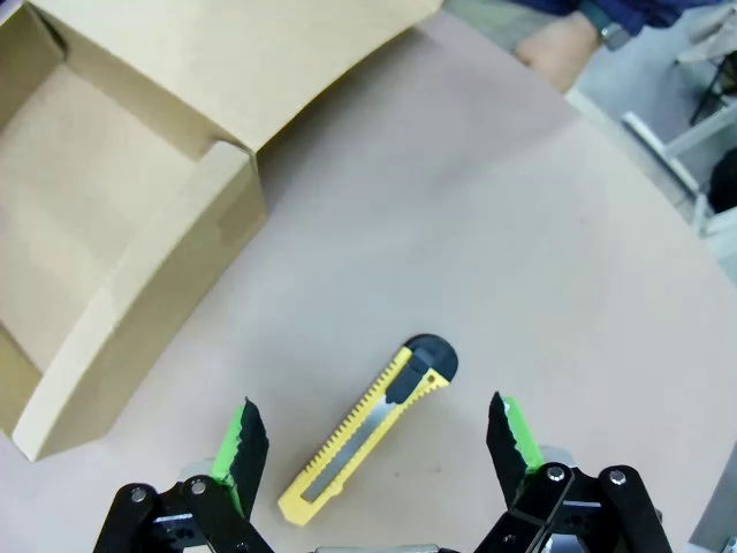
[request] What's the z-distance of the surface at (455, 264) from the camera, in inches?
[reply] 10.6 in.
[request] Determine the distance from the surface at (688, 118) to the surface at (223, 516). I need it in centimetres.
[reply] 202.7 cm.
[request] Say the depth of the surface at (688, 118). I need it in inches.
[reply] 51.9 in.
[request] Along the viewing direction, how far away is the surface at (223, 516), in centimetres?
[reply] 7.7 cm.
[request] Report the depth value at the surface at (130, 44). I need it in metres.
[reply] 0.170 m.
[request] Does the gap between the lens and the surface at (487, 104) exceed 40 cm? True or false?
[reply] False.
